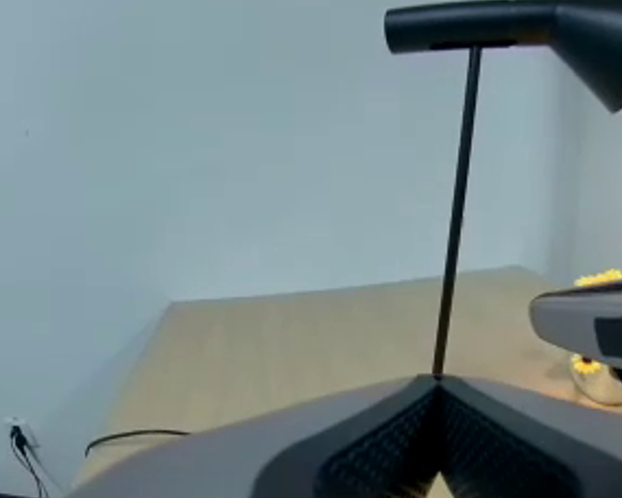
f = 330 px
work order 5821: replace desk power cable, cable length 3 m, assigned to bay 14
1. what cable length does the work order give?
3 m
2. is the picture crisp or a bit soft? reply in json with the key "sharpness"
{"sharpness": "a bit soft"}
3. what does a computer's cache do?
it keeps often-used data close at hand so the computer can get to it faster.
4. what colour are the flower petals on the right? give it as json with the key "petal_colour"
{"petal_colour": "yellow"}
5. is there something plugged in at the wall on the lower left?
yes, a black plug
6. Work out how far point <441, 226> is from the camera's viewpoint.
Looks like 0.840 m.
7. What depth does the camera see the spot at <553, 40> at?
Estimated at 0.182 m.
